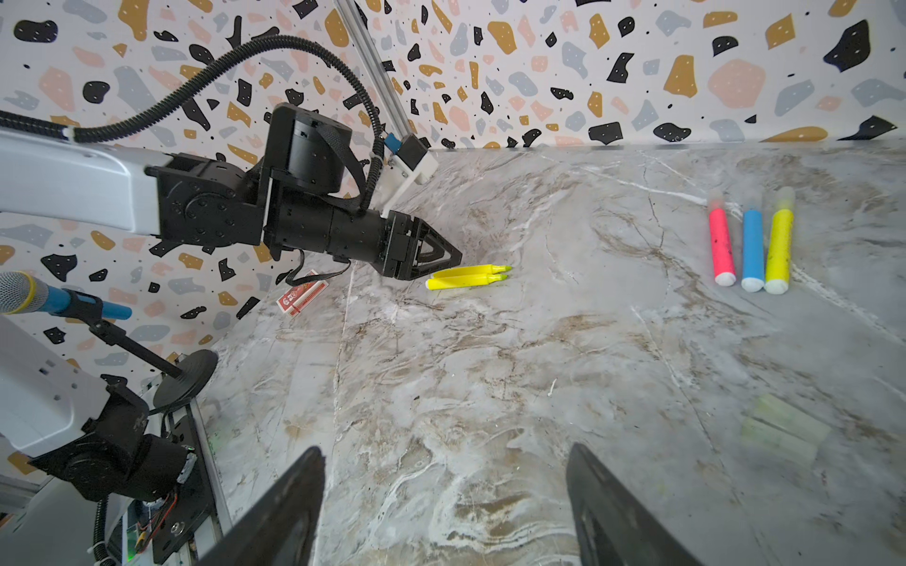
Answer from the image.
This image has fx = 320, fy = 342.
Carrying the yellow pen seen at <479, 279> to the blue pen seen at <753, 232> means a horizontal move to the right in the frame.
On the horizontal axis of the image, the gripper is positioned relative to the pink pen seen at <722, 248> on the left.
